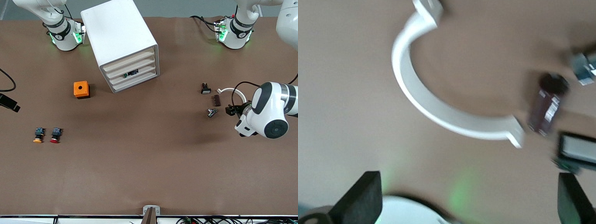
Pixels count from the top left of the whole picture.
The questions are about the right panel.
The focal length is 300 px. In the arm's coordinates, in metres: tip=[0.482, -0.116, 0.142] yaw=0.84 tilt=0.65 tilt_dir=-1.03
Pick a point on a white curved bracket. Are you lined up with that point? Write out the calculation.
White curved bracket: at (424, 87)
Spot straight below the gripper: (511, 39)
Gap right in the image ~ -0.098 m
Gap up in the image ~ -0.078 m
Image right, in the arm's axes = (cos(yaw), sin(yaw)) = (cos(0.84), sin(0.84)) = (0.667, 0.745)
Image up, in the arm's axes = (-sin(yaw), cos(yaw)) = (-0.745, 0.667)
Move = gap right * image right + gap up * image up = -0.098 * (0.667, 0.745) + (-0.078) * (-0.745, 0.667) = (-0.007, -0.125) m
New position = tip + move = (0.482, -0.116) + (-0.007, -0.125) = (0.475, -0.241) m
Length of the move = sqrt((-0.007)**2 + (-0.125)**2) = 0.125 m
Lined up (within 0.02 m)? 0.125 >= 0.02, so no
